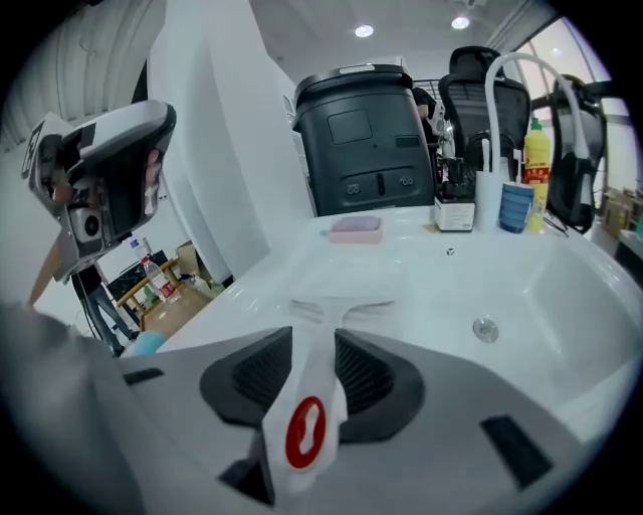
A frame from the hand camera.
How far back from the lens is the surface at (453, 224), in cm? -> Somewhere near 22.4cm.
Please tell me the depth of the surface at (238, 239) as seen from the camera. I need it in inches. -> Its depth is about 13.4in.
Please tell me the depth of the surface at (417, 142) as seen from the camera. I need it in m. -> Its depth is about 0.463m.
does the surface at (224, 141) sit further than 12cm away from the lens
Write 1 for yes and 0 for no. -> 1
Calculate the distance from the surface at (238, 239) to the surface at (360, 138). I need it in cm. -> About 56.4cm, straight-line.
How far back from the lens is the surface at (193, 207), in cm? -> 88.6cm from the camera.
